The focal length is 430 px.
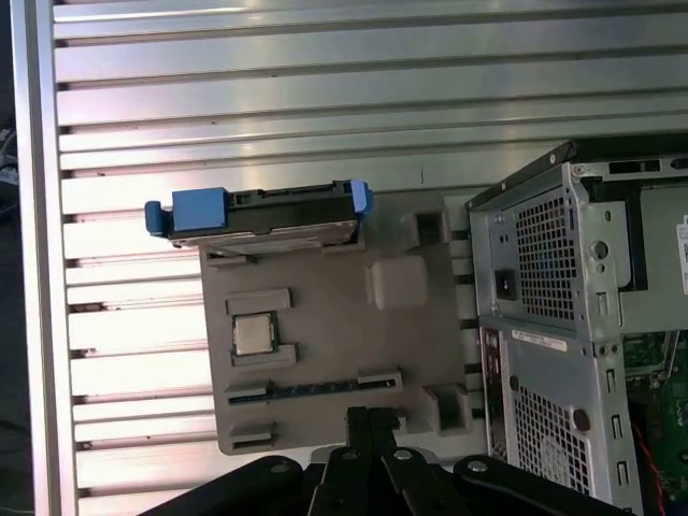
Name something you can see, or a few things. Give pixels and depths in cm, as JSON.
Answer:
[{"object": "disk", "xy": [263, 211], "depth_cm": 22.3}, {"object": "chip", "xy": [253, 334], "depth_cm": 35.6}]

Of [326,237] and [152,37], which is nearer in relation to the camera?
[326,237]

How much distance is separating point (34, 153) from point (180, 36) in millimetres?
167

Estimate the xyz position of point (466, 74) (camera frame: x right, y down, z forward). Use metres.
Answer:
(0.113, -0.174, 0.388)

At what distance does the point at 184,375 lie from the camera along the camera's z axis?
371 millimetres

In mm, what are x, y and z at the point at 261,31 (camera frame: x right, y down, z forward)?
(-73, -212, 386)

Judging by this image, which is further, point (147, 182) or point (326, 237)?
point (147, 182)

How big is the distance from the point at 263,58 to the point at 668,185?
0.33 m

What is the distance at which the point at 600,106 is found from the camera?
390 millimetres

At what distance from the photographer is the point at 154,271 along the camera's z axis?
374mm

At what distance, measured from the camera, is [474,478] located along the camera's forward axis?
104mm

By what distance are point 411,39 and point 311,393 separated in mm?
327

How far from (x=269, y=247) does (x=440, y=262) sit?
0.16m

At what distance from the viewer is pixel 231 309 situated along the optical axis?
1.177 ft

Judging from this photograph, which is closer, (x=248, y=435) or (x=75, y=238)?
(x=248, y=435)

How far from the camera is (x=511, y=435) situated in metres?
0.32

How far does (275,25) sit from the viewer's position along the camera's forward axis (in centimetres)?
38.6

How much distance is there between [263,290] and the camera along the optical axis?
35.8cm
